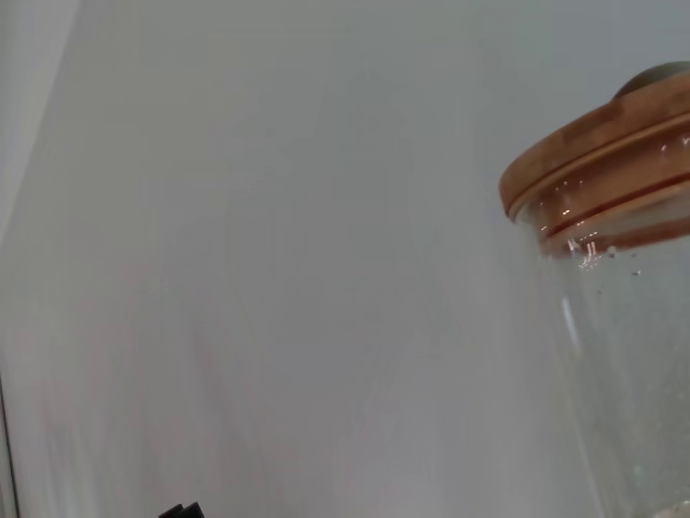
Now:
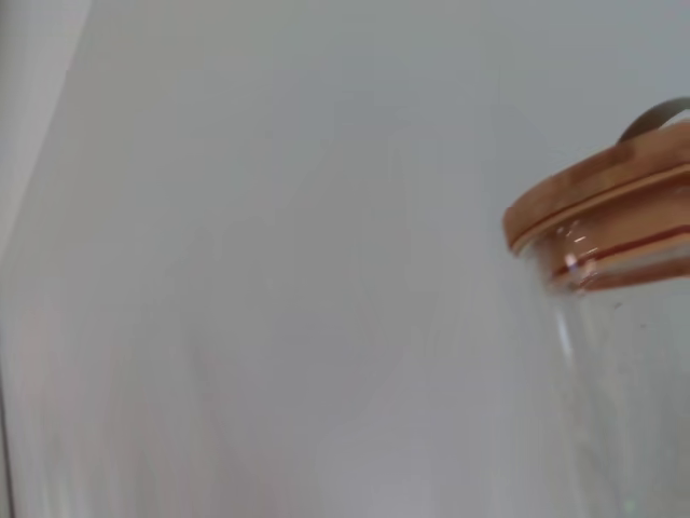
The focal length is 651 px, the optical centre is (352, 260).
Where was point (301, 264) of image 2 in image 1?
[300, 248]
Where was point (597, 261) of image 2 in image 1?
[592, 218]
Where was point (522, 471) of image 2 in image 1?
[523, 437]
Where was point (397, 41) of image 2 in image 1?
[389, 21]
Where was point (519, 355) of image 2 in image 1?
[517, 325]
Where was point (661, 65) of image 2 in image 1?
[648, 32]
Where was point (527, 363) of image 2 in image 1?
[526, 332]
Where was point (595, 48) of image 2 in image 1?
[584, 18]
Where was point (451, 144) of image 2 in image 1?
[445, 120]
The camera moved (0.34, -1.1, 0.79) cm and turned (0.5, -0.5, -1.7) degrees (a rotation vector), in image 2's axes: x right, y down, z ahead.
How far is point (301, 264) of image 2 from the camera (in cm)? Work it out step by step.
Same point in image 1: (300, 248)
Lens distortion: small
With the camera's turn undone = (300, 248) rotated by (-0.5, 0.5, 1.7) degrees = (306, 252)
Disparity in y = 252 - 264 = -12 px
Pixels from centre = 252 - 260 = -8 px
Depth = (focal length * move down - pixels from centre * move ahead) / disparity = (651 * (-1.1) - (-8) * 0.79) / (-12) = (-716.1 - (-6.32)) / (-12) = -709.78 / (-12) = 59.1 cm
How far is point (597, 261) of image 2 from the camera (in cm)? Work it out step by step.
Same point in image 1: (592, 218)
Lens distortion: small
With the camera's turn undone = (592, 218) rotated by (-0.5, 0.5, 1.7) degrees = (599, 231)
Disparity in y = 231 - 261 = -30 px
Pixels from centre = 231 - 260 = -29 px
Depth = (focal length * move down - pixels from centre * move ahead) / disparity = (651 * (-1.1) - (-29) * 0.79) / (-30) = (-716.1 - (-22.91)) / (-30) = -693.19 / (-30) = 23.1 cm
